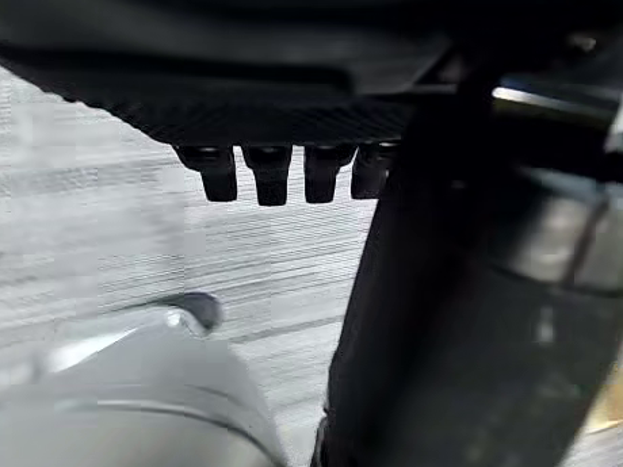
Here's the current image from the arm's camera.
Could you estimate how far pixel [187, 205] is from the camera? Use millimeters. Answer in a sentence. That's 595 mm.
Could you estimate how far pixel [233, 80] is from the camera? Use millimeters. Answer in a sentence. That's 57 mm.
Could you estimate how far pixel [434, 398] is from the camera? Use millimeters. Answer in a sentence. That's 53 mm.
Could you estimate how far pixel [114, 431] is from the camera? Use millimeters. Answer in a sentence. That's 130 mm.
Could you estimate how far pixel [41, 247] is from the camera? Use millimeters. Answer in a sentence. That's 536 mm.
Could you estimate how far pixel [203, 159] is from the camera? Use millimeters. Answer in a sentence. That's 124 mm.
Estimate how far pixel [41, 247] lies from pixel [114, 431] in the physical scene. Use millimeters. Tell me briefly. Best guess: 506 mm.
